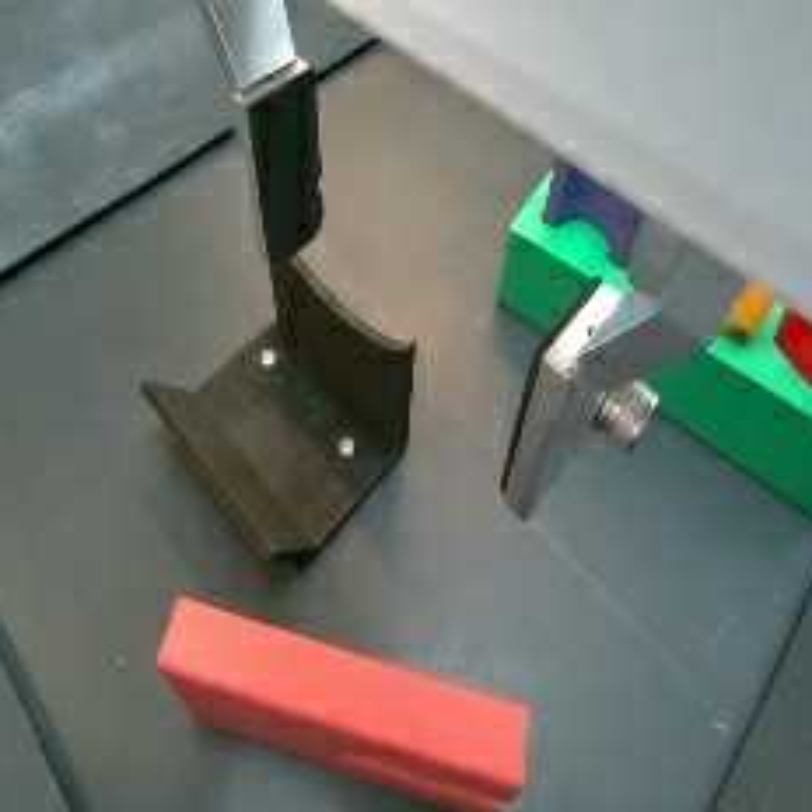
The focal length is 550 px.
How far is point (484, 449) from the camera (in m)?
0.35
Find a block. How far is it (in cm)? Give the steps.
Position in the image: (456, 747)
Endpoints: (161, 649), (526, 771)
Size in the image = √((526 − 161)² + (771 − 649)²) = 385 px
Real size ≈ 15.0 cm
Depth = focal length × real size ÷ size in the image = 550 × 15.0 ÷ 385 = 21.4 cm
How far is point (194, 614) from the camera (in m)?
0.23
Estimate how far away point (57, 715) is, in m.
0.28
